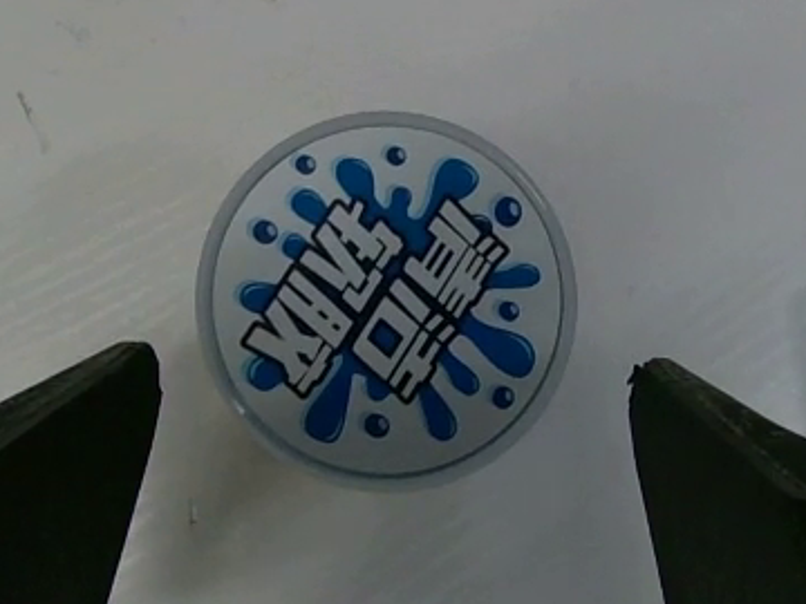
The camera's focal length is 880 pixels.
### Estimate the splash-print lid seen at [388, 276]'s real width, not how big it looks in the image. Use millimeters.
About 62 millimeters.

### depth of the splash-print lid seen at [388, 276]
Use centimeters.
Estimated at 14.6 centimeters.

